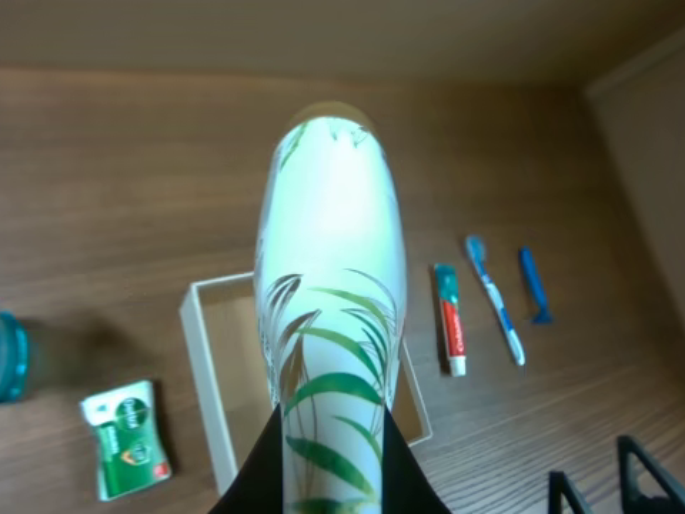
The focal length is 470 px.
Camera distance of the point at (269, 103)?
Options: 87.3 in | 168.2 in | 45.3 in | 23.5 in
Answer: 23.5 in
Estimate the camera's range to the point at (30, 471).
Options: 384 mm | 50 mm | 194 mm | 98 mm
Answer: 384 mm
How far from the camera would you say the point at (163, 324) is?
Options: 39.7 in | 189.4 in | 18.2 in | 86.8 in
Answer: 18.2 in
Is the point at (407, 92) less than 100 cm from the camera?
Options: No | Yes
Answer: Yes
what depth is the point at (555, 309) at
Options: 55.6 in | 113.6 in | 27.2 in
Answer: 27.2 in
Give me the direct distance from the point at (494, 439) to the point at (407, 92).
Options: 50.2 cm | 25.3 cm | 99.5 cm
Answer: 50.2 cm
